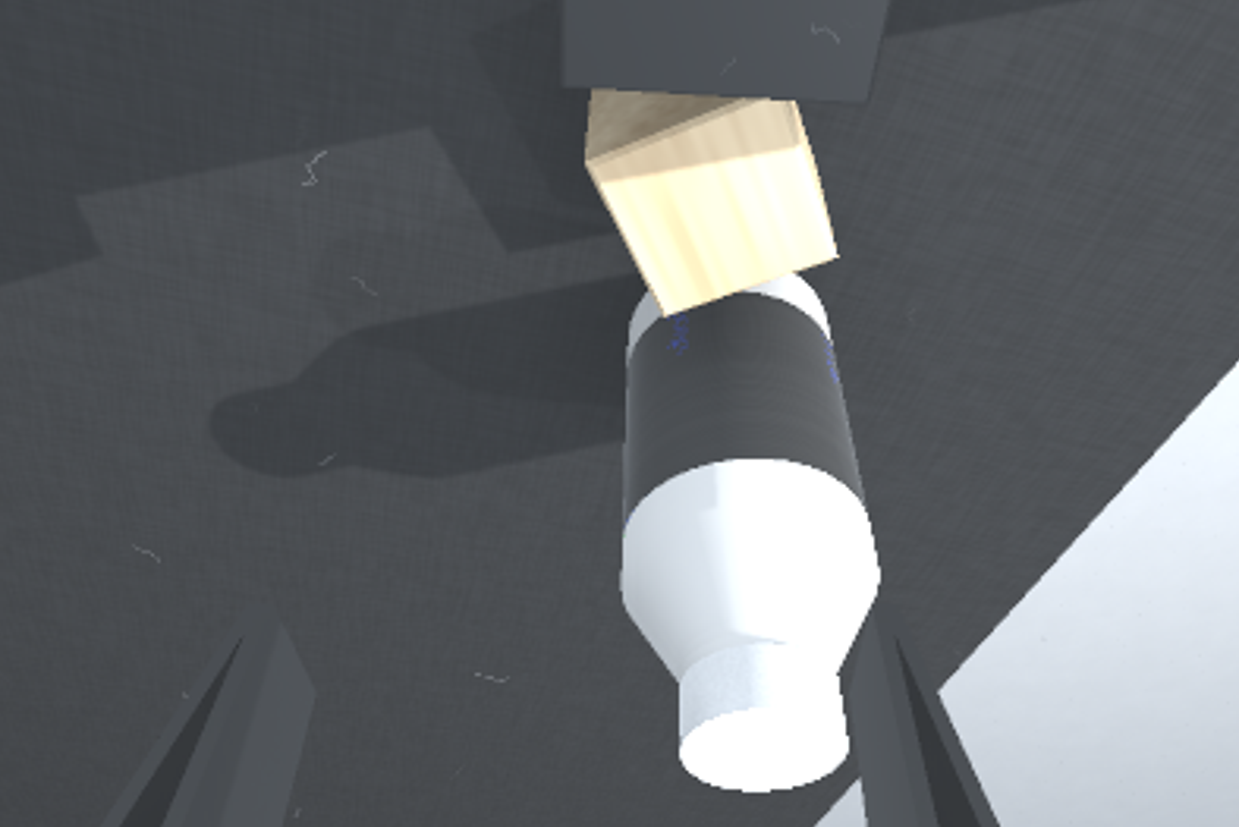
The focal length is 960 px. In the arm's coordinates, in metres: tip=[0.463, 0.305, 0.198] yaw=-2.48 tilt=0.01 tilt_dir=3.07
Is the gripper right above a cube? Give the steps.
Cube: at (709, 190)
Spot straight below the gripper: (607, 182)
Error right in the picture ≈ 0.019 m
Error up in the picture ≈ -0.002 m
Picture right, in the arm's axes = (cos(yaw), sin(yaw)) = (cos(-2.48), sin(-2.48)) = (-0.789, -0.614)
Picture up, in the arm's axes = (-sin(yaw), cos(yaw)) = (0.614, -0.789)
Move = error right · picture right + error up · picture up = 0.019 · (-0.789, -0.614) + (-0.002) · (0.614, -0.789) = (-0.016, -0.010) m
Goal = tip + move = (0.463, 0.305) + (-0.016, -0.010) = (0.447, 0.295) m
Length of the move = √((-0.016)² + (-0.010)²) = 0.019 m
Lined up (within 0.02 m)? 0.019 < 0.02, so yes
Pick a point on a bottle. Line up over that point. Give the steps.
Bottle: at (746, 529)
Spot straight below the gripper: (607, 182)
Error right in the picture ≈ 0.025 m
Error up in the picture ≈ -0.042 m
Picture right, in the arm's axes = (cos(yaw), sin(yaw)) = (cos(-2.48), sin(-2.48)) = (-0.789, -0.614)
Picture up, in the arm's axes = (-sin(yaw), cos(yaw)) = (0.614, -0.789)
Move = error right · picture right + error up · picture up = 0.025 · (-0.789, -0.614) + (-0.042) · (0.614, -0.789) = (-0.046, 0.018) m
Goal = tip + move = (0.463, 0.305) + (-0.046, 0.018) = (0.417, 0.323) m
Length of the move = √((-0.046)² + 0.018²) = 0.049 m
Already lined up (within 0.02 m)? 0.049 ≥ 0.02, so no
